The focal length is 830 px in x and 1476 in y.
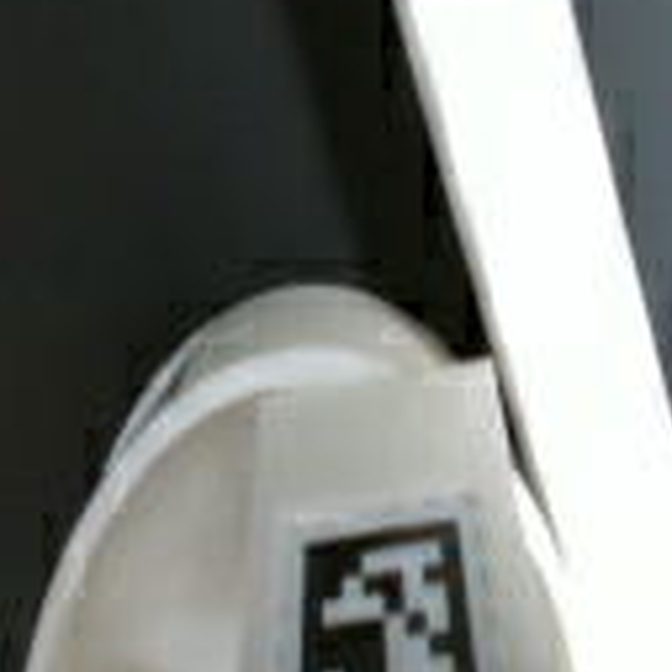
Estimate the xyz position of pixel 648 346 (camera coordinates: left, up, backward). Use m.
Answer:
(-0.048, -0.001, -0.128)

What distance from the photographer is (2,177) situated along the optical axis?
15.4 centimetres

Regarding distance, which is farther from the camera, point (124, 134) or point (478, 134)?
point (124, 134)

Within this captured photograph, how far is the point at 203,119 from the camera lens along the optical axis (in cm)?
15.3

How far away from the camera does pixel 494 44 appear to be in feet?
0.40

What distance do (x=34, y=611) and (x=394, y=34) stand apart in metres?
0.09

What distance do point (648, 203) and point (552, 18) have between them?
46 mm

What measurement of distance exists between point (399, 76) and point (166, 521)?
63mm

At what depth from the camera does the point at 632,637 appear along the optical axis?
0.14 metres

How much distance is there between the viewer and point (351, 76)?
0.500 ft

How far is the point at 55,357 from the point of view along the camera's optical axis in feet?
0.52

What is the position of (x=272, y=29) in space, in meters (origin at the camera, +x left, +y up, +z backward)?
(0.011, 0.031, -0.151)

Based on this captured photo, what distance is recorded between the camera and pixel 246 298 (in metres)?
0.16

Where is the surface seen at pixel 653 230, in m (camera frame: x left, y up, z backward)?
(-0.059, 0.011, -0.157)

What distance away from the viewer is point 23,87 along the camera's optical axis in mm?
152

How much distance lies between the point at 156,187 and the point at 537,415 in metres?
0.07

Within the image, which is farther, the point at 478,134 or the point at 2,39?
the point at 2,39

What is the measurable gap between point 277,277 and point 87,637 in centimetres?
5.2

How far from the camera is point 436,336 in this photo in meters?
0.16

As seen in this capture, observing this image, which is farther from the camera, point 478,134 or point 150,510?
point 150,510
